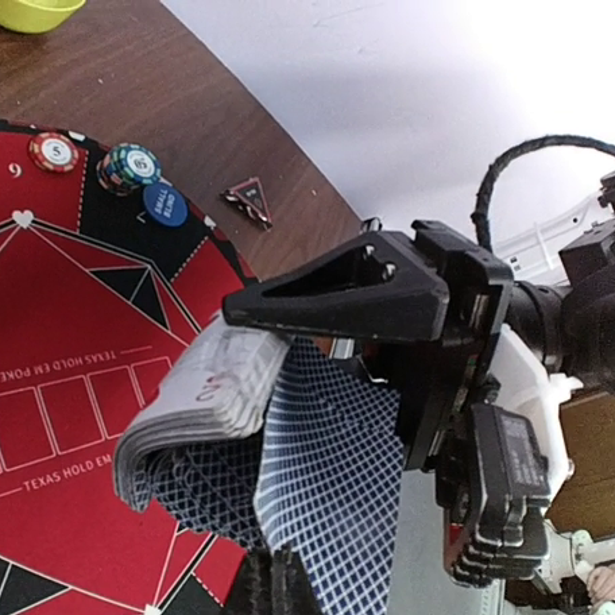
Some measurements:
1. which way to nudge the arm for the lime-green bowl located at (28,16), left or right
left
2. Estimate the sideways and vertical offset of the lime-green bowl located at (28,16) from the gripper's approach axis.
left: 21.9 cm / up: 22.1 cm
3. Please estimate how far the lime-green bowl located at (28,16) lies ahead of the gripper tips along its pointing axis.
32.3 cm
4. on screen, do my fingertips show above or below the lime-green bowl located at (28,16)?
below
